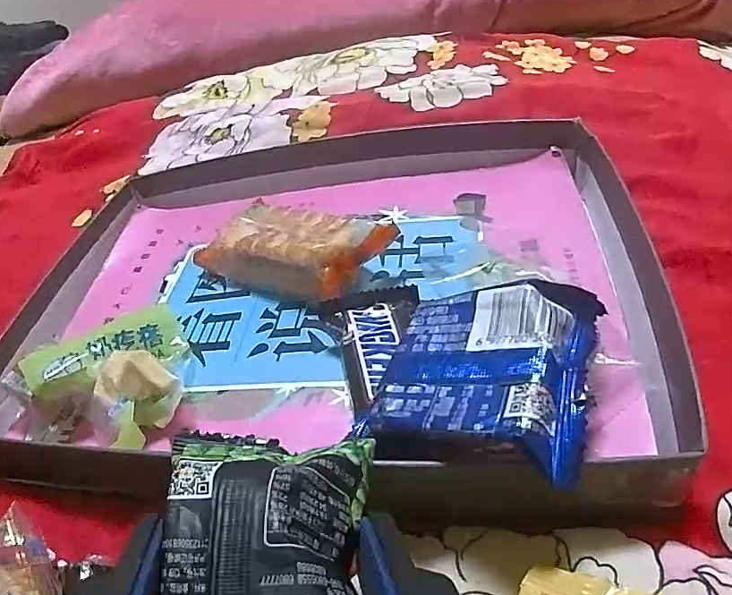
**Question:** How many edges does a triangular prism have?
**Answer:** A triangular prism has nine edges.

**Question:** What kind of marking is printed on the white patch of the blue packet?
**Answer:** The white patch has a barcode with black stripes.

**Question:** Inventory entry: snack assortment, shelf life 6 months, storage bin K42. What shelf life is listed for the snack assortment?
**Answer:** The listed shelf life is 6 months.

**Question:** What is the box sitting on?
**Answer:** A red floral bedspread.

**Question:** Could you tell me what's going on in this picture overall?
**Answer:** A gripper is holding a black and green packet in front of a shallow open box. Inside the box are several wrapped snacks in orange, blue, dark and green packaging, lying on a pink and blue printed base. The box rests on bright flowered bedding, with pink fabric behind it.

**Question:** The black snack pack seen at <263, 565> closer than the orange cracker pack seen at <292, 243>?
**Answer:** Yes

